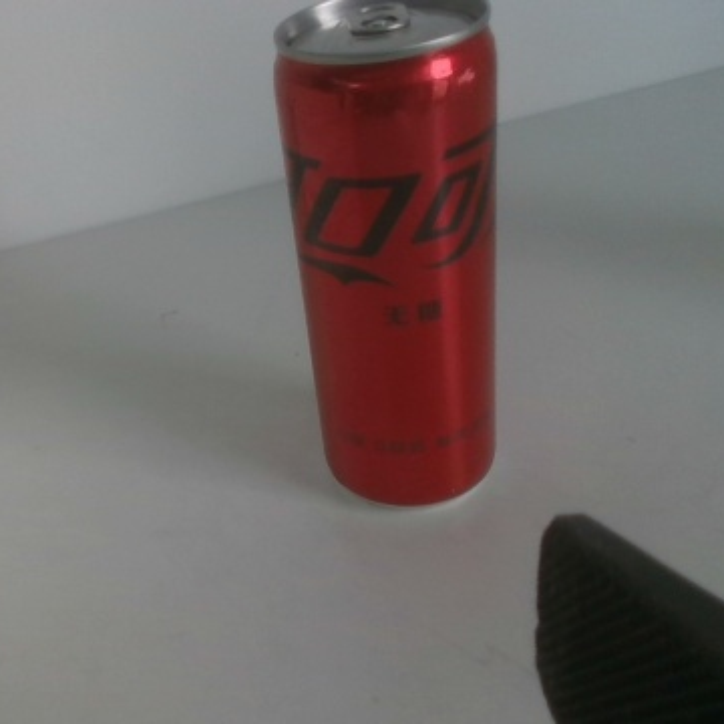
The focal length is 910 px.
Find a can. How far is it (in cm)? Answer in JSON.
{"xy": [387, 63], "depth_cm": 20.4}
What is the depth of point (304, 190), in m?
0.235
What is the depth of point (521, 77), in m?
0.521
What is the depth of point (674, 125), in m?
0.495
